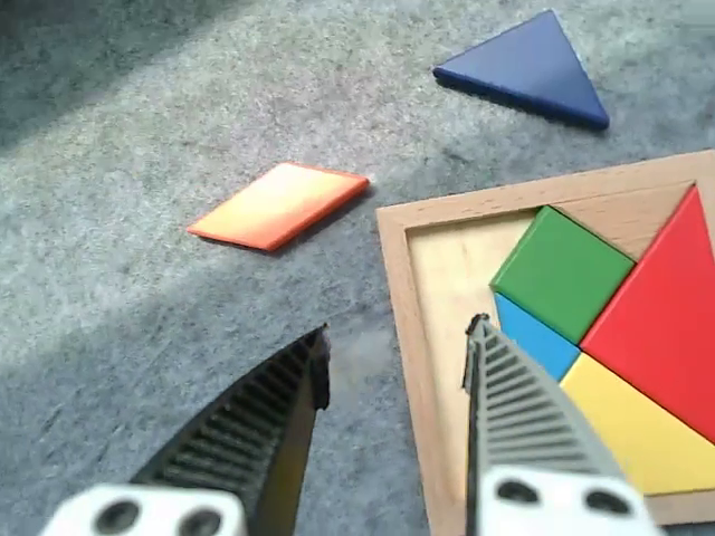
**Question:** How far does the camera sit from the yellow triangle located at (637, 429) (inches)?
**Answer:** 6.7 inches.

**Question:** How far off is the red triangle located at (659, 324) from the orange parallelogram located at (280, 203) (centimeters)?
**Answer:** 14.0 centimeters.

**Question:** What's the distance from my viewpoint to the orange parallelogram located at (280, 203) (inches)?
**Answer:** 7.6 inches.

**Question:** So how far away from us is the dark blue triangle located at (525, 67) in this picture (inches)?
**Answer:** 7.2 inches.

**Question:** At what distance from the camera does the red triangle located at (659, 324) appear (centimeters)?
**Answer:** 17.0 centimeters.

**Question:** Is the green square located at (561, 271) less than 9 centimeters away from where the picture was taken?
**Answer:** No.

